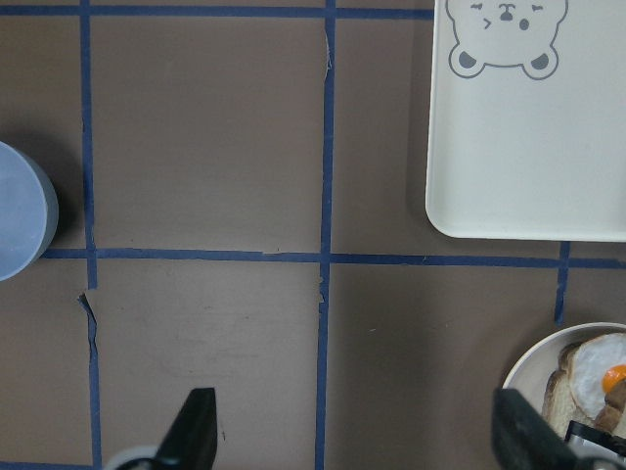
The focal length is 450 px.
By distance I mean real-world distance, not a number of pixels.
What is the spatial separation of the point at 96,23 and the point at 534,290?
1.679ft

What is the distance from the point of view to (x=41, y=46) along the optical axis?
17.63 inches

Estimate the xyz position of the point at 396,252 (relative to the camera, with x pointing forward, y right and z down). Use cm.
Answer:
(46.1, 8.2, 1.5)

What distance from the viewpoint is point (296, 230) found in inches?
18.14

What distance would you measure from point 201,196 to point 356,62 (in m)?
0.203

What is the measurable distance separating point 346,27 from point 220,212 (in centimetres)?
22.0

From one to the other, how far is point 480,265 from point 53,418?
0.481 meters

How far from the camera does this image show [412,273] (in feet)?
1.517

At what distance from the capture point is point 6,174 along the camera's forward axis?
450 mm

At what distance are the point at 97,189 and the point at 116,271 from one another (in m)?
0.086

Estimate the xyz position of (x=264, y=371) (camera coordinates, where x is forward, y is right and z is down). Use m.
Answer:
(0.477, -0.054, 0.141)

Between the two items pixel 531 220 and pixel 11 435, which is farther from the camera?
pixel 11 435

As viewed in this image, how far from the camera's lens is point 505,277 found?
1.512 feet

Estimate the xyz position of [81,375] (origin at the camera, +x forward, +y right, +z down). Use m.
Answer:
(0.481, -0.249, 0.147)

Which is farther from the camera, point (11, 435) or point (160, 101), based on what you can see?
point (11, 435)

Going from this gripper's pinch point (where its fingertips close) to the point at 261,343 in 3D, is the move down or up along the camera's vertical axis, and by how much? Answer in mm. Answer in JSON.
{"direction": "down", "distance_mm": 53}

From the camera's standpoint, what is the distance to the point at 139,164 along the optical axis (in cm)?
45.8

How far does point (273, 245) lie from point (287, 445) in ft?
0.705

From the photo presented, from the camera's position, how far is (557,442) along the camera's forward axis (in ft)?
0.369

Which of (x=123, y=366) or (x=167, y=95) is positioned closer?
(x=167, y=95)

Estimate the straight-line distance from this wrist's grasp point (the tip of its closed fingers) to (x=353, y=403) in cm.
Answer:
34.0

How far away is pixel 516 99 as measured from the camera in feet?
1.444

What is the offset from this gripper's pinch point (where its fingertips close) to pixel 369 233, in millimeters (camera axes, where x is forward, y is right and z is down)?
(299, 42, -61)

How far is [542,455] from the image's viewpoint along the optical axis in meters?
0.113

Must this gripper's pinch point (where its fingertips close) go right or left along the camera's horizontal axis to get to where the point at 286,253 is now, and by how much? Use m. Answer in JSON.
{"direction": "left", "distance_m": 0.043}
